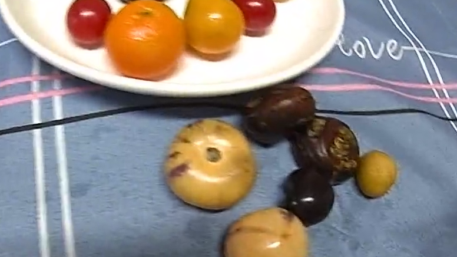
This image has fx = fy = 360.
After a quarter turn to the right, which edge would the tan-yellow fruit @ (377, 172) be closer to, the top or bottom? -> bottom
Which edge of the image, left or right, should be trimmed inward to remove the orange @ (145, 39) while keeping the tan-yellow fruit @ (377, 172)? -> left
